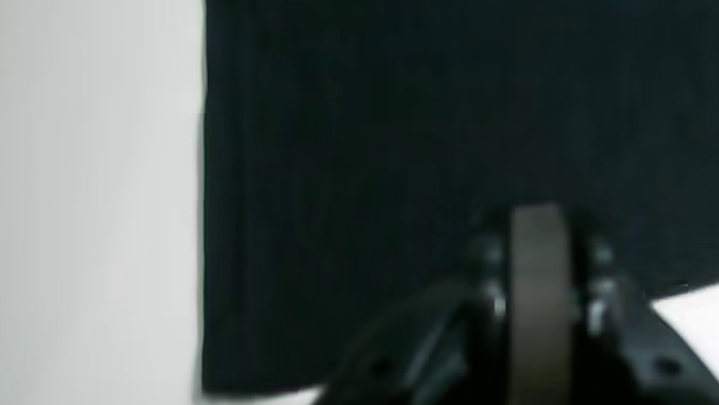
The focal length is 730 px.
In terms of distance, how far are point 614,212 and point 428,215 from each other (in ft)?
0.190

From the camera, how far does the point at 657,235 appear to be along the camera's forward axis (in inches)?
7.85

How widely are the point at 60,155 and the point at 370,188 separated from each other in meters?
0.130

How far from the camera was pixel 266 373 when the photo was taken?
0.741ft

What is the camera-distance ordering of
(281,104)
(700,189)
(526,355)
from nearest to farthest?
(526,355), (700,189), (281,104)

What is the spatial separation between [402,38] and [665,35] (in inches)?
3.66

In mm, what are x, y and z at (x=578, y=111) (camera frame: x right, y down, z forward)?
(70, -30, 230)

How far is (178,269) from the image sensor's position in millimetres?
259

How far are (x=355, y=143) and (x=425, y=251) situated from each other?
0.050m

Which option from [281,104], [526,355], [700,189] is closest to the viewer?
[526,355]

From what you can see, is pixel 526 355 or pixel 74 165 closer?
pixel 526 355

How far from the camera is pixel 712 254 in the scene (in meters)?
0.190

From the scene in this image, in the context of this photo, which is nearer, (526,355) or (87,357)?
(526,355)

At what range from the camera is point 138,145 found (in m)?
0.295

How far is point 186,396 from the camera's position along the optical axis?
233 mm

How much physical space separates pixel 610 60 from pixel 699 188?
0.187ft

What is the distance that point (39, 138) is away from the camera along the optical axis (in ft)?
1.038

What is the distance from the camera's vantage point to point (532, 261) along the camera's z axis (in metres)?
0.098

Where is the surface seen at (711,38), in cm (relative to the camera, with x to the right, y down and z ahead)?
(11.4, -5.4, 22.4)

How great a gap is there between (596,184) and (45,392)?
18.5 cm

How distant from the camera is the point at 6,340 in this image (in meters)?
0.272

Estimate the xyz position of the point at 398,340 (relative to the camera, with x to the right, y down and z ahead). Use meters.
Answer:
(0.005, 0.017, 0.088)
